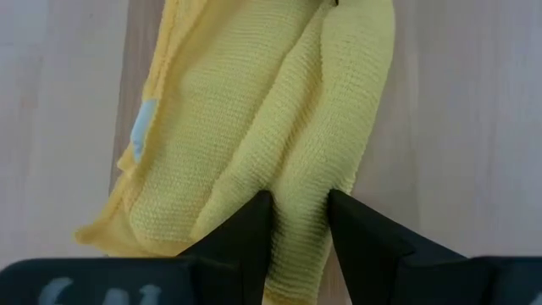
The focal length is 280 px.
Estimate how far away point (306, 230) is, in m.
0.103
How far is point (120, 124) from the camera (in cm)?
12.5
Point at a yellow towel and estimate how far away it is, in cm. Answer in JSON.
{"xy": [264, 85], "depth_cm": 11.5}
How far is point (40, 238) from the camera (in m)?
0.123
